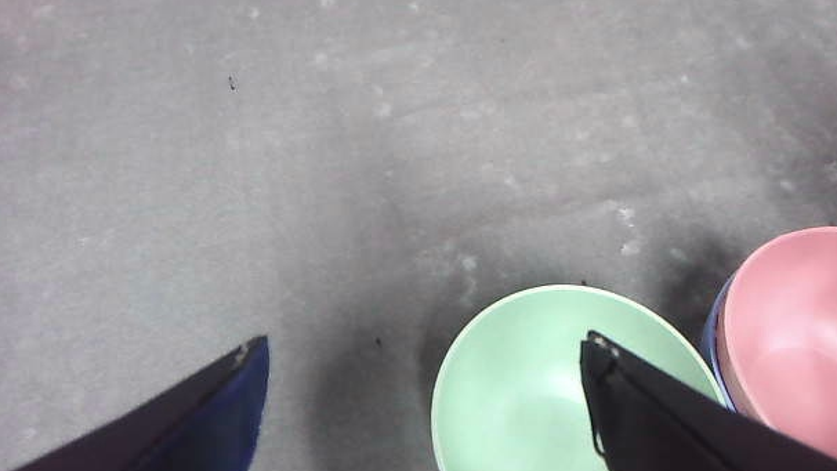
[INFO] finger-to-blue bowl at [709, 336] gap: 0.277 m.
